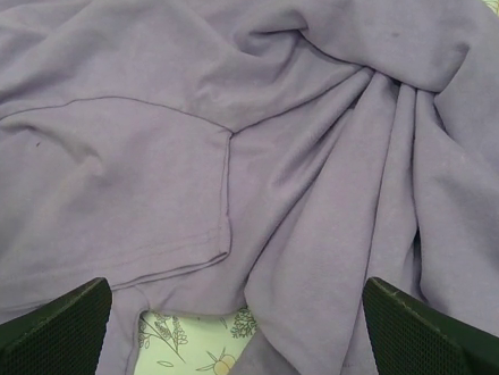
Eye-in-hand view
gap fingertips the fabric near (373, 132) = 16 centimetres
